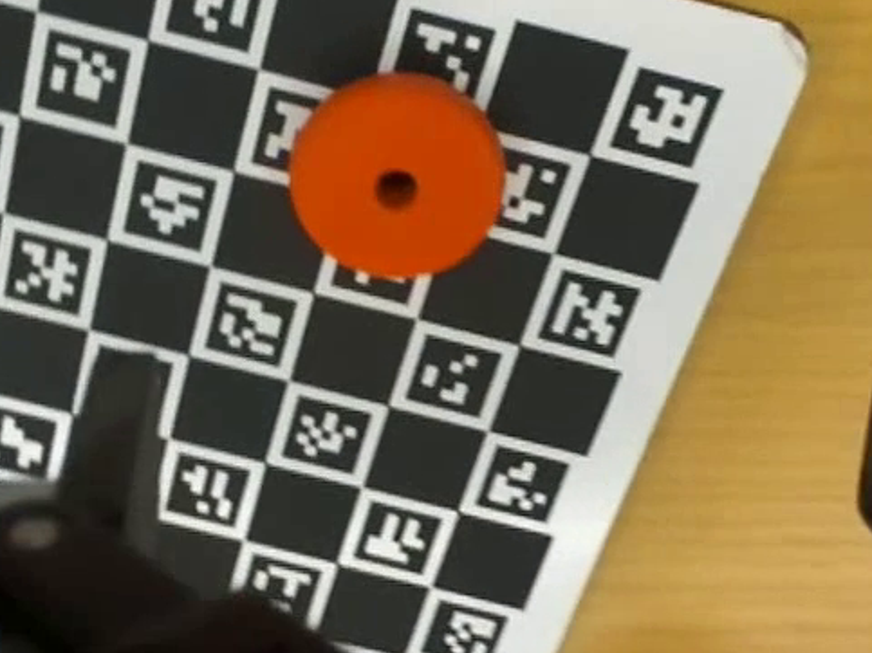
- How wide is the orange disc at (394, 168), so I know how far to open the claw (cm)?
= 3.7
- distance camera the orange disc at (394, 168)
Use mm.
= 226
